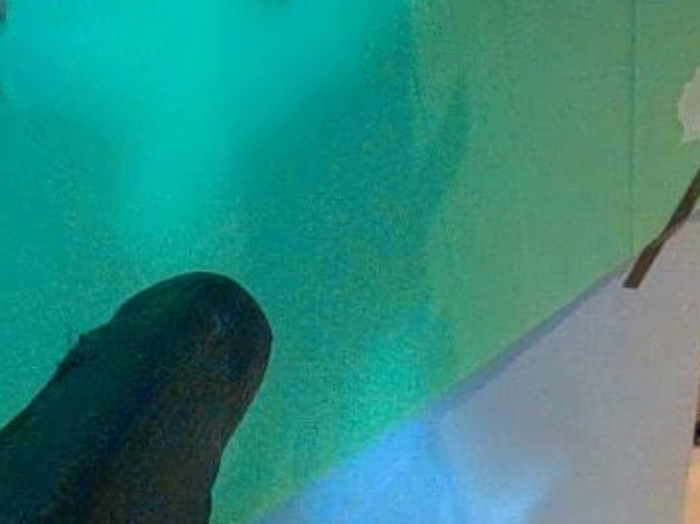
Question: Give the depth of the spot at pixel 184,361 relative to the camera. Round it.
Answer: I'd say 8 cm.

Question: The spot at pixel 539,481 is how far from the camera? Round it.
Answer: Depth: 56 cm.

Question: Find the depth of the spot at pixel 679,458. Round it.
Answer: 70 cm, roughly.

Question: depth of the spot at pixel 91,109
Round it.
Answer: The spot at pixel 91,109 sits about 25 cm away.

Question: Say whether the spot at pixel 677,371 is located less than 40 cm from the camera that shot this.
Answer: No

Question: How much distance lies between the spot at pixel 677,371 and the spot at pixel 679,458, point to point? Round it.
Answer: 15 cm or so.

